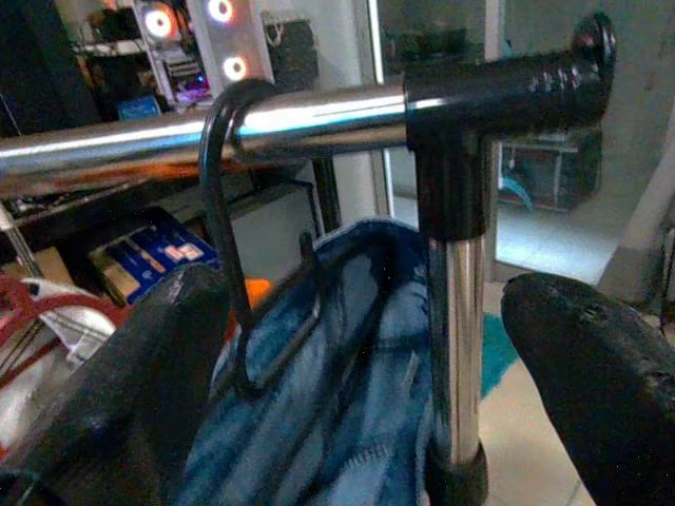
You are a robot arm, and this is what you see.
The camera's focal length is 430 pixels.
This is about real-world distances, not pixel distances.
Operator: I'd like to know the distance between point (323, 318) and point (620, 468). A rough figure will do.
Robot: approx. 0.18 m
Operator: I'd like to know the distance between point (642, 406) and point (199, 258). A rough figure will do.
Robot: approx. 1.12 m
Operator: I'd like to know the distance between point (34, 51) and point (486, 42). A rough figure will do.
Robot: approx. 1.12 m
Operator: Relative to the camera, is point (34, 51) nearer than point (642, 406)?
Robot: no
Operator: Which one is closer to the lens, point (486, 42) or point (620, 468), in this image?
Robot: point (620, 468)
Operator: Compute the depth of point (323, 318) in camera coordinates. A rough figure will do.
Robot: approx. 0.24 m
